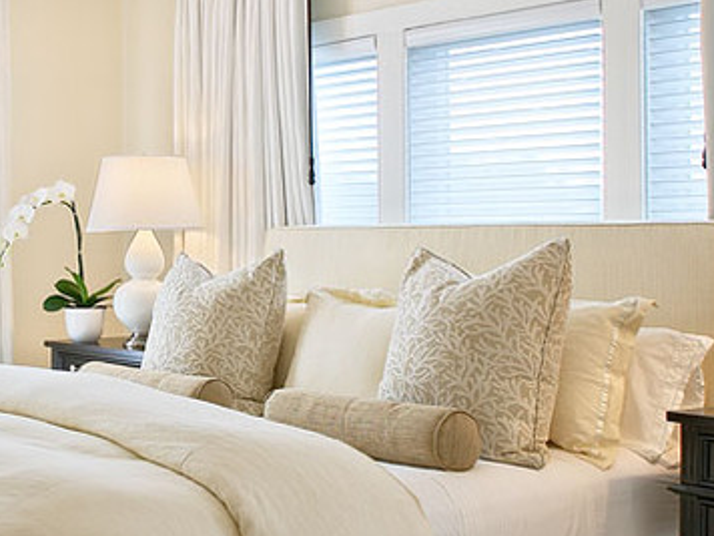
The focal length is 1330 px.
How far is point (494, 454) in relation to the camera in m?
3.16

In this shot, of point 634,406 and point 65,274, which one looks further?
point 65,274

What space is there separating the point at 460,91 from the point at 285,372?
47.2 inches

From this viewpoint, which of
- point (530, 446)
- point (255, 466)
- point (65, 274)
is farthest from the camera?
point (65, 274)

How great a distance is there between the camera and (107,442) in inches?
113

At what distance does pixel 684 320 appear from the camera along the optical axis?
362 cm

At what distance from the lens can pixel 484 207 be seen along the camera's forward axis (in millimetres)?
4448

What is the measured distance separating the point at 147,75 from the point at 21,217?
3.31ft

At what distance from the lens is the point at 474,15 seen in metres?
4.44

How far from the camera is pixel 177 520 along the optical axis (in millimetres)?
2384

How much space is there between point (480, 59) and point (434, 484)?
1.96 m

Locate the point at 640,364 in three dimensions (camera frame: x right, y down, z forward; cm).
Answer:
(70, 24, 349)

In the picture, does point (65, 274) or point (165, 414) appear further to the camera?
point (65, 274)

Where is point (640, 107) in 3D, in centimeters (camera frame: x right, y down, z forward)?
(80, -46, 403)

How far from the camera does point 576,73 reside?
4199 millimetres

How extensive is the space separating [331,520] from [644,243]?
153 cm

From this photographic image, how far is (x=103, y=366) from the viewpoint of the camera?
4.16 metres

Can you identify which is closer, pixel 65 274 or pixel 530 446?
pixel 530 446

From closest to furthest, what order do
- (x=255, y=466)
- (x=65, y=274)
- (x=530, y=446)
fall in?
(x=255, y=466), (x=530, y=446), (x=65, y=274)

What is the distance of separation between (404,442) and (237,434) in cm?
50

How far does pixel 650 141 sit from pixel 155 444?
6.40ft

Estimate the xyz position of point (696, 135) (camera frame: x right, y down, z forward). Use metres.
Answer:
(0.93, -0.37, 3.92)

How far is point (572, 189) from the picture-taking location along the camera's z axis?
421 cm
